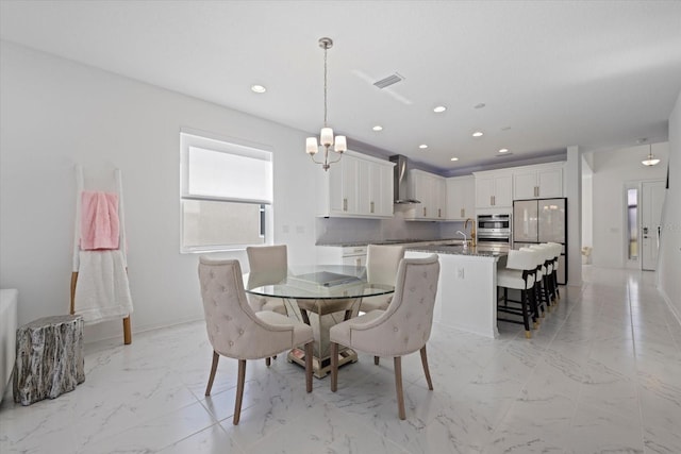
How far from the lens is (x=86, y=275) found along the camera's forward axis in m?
2.63

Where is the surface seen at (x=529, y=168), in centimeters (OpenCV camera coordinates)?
(381, -118, 602)

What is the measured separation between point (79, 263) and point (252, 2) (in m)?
2.61

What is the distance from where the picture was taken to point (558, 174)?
5727 mm

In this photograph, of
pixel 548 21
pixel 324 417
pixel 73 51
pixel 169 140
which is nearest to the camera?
pixel 324 417

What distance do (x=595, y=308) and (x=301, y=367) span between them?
4.10 metres

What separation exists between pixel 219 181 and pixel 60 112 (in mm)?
1568

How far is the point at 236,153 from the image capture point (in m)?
3.98

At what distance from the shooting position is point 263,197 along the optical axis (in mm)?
4246

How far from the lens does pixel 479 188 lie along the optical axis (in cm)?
667

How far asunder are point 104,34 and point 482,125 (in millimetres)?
4466

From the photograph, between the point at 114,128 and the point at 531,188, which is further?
the point at 531,188

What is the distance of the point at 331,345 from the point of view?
6.64 feet

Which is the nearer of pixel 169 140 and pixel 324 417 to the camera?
pixel 324 417

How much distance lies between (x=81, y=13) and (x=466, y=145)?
529 centimetres

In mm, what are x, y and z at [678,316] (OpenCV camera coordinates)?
(4004, 1059, 3533)

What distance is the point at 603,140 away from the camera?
16.9 feet

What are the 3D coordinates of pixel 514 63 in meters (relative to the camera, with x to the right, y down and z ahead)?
(1.60, -1.50, 2.73)

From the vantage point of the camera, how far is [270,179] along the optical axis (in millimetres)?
4270

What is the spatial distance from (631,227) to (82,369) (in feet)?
35.6

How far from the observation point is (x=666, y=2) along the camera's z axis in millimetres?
2010

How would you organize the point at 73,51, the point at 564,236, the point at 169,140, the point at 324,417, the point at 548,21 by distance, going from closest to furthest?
1. the point at 324,417
2. the point at 548,21
3. the point at 73,51
4. the point at 169,140
5. the point at 564,236
